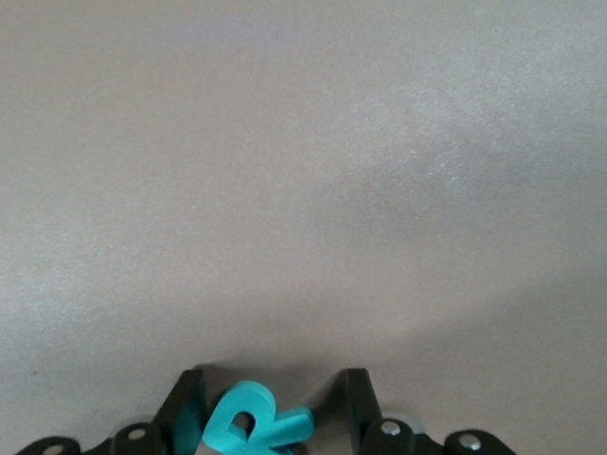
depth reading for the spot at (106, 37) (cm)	16.0
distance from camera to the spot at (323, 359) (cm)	15.6
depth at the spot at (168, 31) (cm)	16.0
